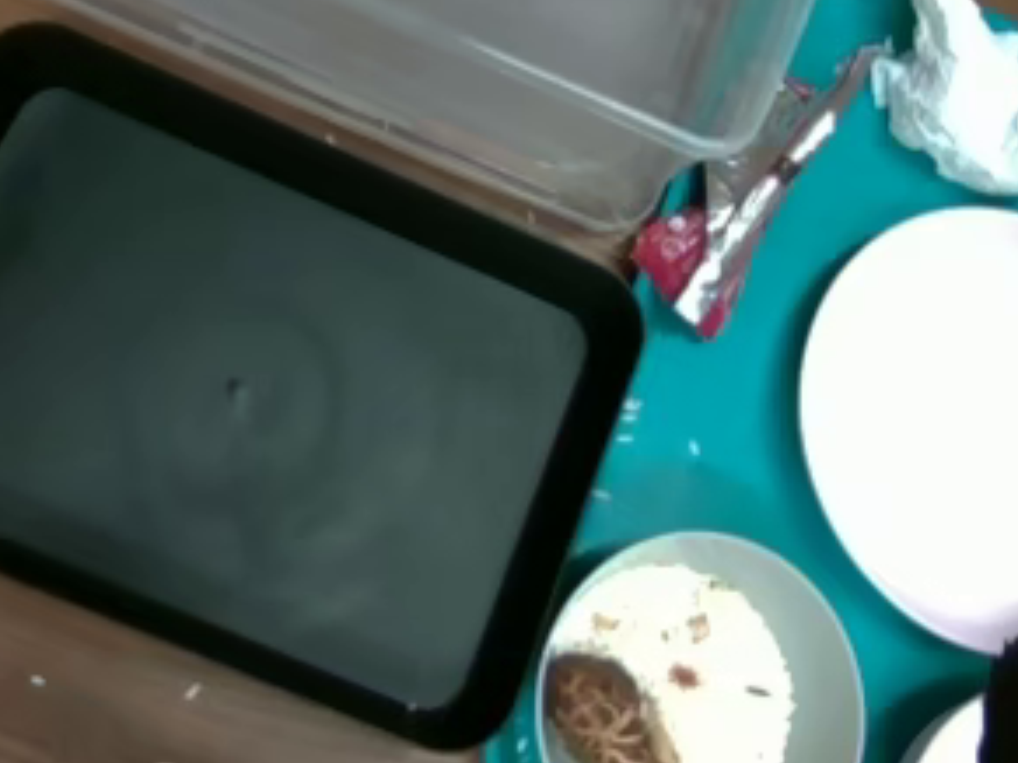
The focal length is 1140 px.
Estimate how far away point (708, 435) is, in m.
0.47
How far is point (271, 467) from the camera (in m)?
0.43
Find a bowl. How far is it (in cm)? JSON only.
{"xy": [820, 656], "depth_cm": 42.7}
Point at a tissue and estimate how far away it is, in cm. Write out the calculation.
Position in the image: (960, 92)
Edge pixels: (930, 153), (1010, 34)
Size in pixels = √((1010 - 930)² + (153 - 34)²) = 143 px
Physical size ≈ 6.1 cm
Distance from the camera = focal length × physical size / size in pixels = 1140 × 6.1 / 143 = 48.6 cm
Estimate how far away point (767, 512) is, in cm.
46.1
